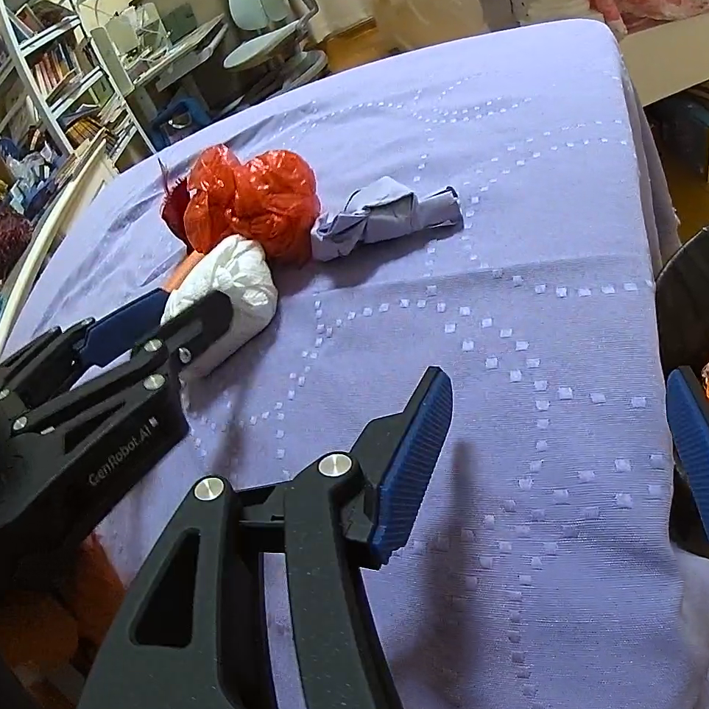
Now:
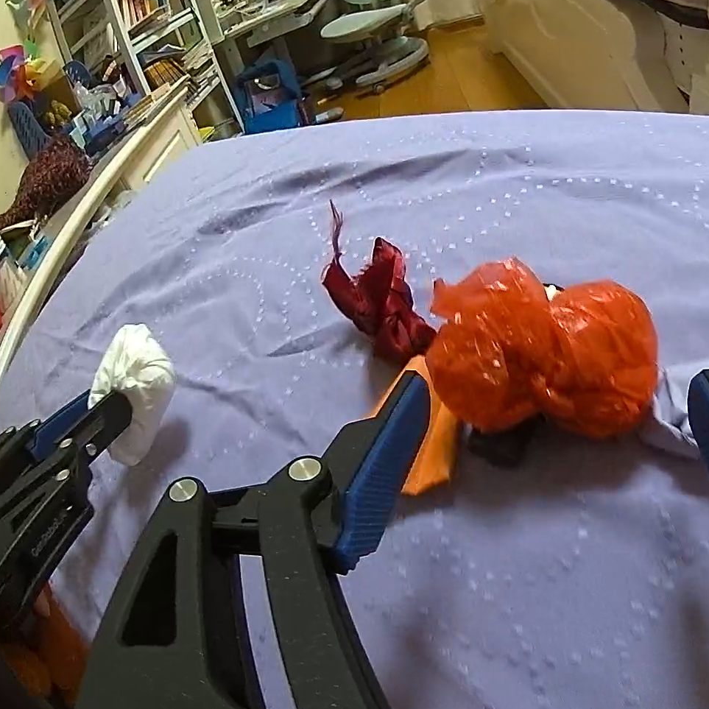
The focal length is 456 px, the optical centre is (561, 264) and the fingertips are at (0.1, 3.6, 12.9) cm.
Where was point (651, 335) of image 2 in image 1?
[301, 174]
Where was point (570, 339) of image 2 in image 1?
[239, 181]
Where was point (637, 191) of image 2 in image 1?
[375, 106]
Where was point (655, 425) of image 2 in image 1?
[315, 241]
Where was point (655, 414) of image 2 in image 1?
[312, 231]
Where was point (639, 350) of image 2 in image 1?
[284, 183]
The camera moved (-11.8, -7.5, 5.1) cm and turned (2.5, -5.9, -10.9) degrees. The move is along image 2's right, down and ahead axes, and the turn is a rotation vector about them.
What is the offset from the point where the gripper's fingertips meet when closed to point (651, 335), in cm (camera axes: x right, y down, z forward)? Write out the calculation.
Same point in image 1: (301, 174)
Lens distortion: too large to triangulate
Depth ≈ 13.9 cm
Right of the camera = (x - centre x) · depth / focal length = (651 - 561) · 13.9 / 456 = 2.7 cm
Down from the camera = (y - centre y) · depth / focal length = (335 - 264) · 13.9 / 456 = 2.2 cm
Offset = (right, down, depth) - fingertips = (2.7, 2.2, 13.9) - (0.1, 3.6, 12.9) = (2.6, -1.4, 1.0) cm
Would the fingertips close on that exact spot? maybe
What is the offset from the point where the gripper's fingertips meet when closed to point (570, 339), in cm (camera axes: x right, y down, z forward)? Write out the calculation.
Same point in image 1: (239, 181)
Lens distortion: too large to triangulate
Depth ≈ 12.8 cm
Right of the camera = (x - centre x) · depth / focal length = (570 - 561) · 12.8 / 456 = 0.3 cm
Down from the camera = (y - centre y) · depth / focal length = (339 - 264) · 12.8 / 456 = 2.1 cm
Offset = (right, down, depth) - fingertips = (0.3, 2.1, 12.8) - (0.1, 3.6, 12.9) = (0.2, -1.5, -0.1) cm
Would the fingertips close on that exact spot? maybe
